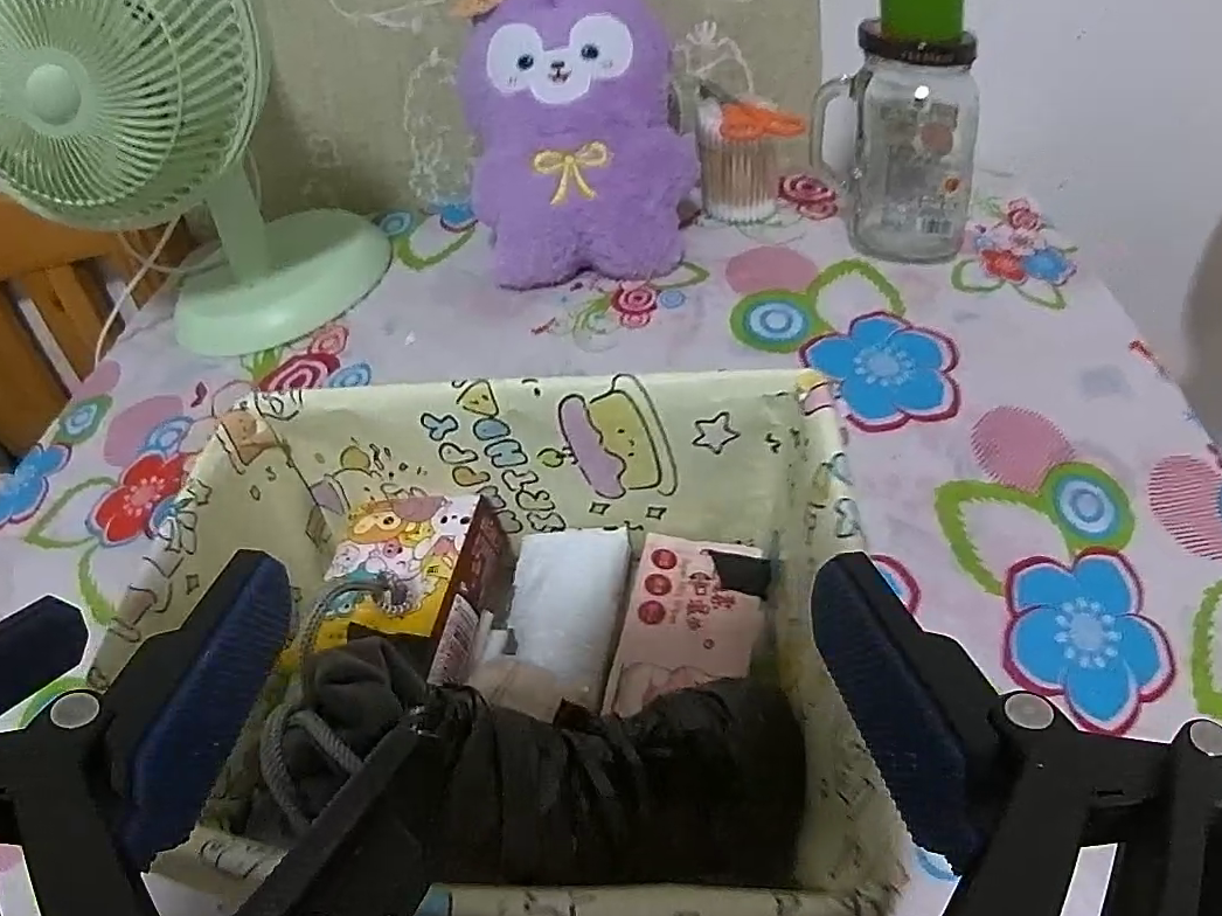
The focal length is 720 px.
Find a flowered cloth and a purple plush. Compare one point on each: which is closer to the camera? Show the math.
Flowered cloth: pixel (1045, 500), depth ~ 25.7 cm
Purple plush: pixel (584, 178), depth ~ 41.2 cm
Depths: 25.7 < 41.2
Closer: flowered cloth
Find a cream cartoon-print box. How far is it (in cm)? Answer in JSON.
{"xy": [727, 458], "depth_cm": 22.1}
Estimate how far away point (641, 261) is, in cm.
42.9
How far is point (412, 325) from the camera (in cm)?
44.4
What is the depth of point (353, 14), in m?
0.49
